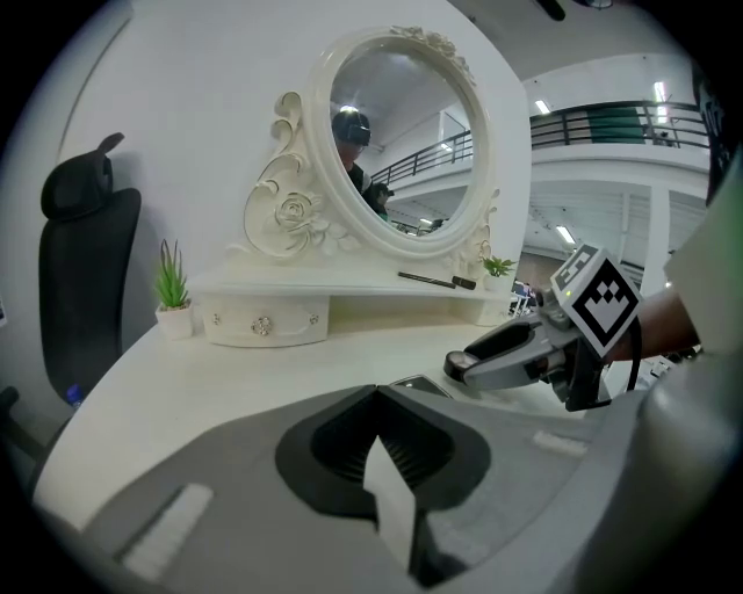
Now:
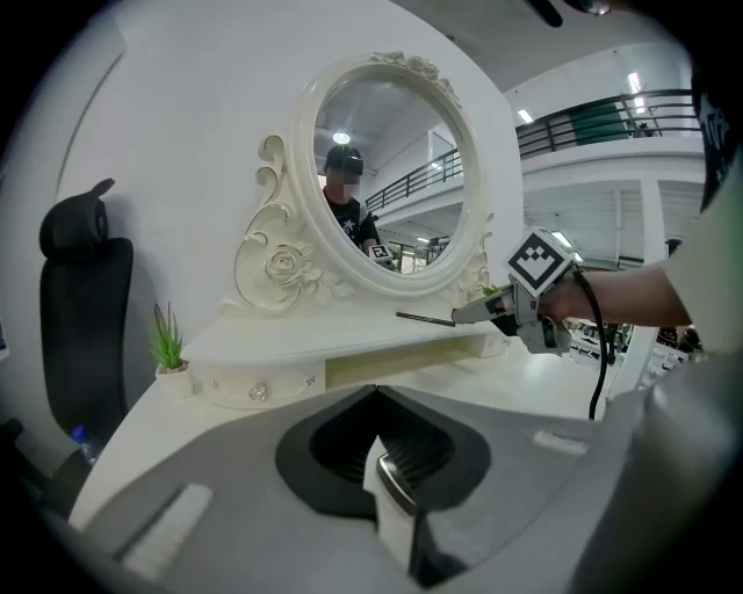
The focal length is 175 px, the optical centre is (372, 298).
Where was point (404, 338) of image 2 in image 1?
[406, 289]
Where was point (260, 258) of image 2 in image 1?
[270, 205]
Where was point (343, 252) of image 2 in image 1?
[351, 205]
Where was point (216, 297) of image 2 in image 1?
[223, 242]
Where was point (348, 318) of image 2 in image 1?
[352, 272]
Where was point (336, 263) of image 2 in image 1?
[343, 216]
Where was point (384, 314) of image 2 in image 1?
[387, 272]
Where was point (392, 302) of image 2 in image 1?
[396, 261]
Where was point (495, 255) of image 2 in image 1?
[497, 231]
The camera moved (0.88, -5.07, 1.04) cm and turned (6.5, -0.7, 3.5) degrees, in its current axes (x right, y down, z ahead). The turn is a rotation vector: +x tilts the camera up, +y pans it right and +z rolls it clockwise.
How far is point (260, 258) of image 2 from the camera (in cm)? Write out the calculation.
Match in image 1: (270, 205)
Lens distortion: too large to triangulate
Depth by eye: about 25.7 cm
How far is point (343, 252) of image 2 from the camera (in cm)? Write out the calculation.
Match in image 1: (351, 205)
Lens distortion: too large to triangulate
Depth by eye: about 30.4 cm
